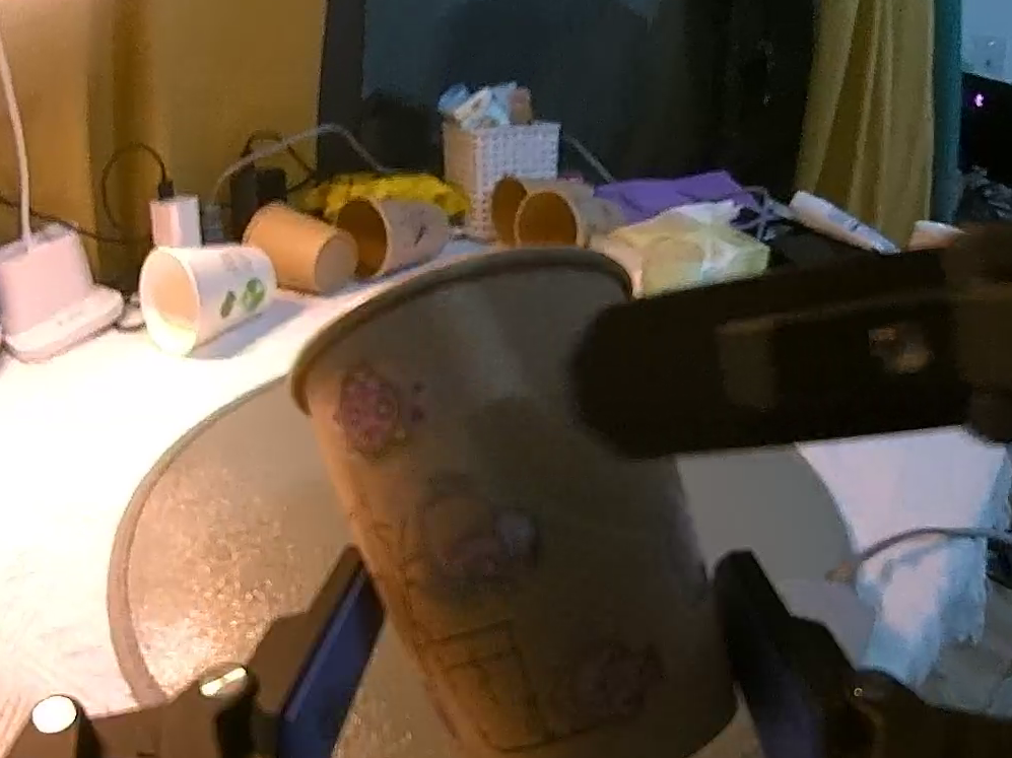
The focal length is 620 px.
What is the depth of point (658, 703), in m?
0.09
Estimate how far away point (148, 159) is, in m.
0.42
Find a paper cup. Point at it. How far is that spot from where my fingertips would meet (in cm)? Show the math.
Where the fingertips would meet: pixel (540, 568), depth ≈ 13.1 cm
Paper cup: pixel (534, 562), depth ≈ 8.7 cm
Forward = object depth - fingertip depth = 8.7 - 13.1 = -4.4 cm
Right of the fingertips ≈ -0.1 cm
Down from the fingertips ≈ -1.2 cm
Total distance = √(forward² + right² + down²) = √((-4.4)² + (-0.1)² + (-1.2)²) = 4.6 cm
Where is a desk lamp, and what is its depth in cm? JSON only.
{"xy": [49, 300], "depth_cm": 37.3}
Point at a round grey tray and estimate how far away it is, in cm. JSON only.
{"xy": [234, 530], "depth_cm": 22.6}
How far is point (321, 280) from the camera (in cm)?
46.0
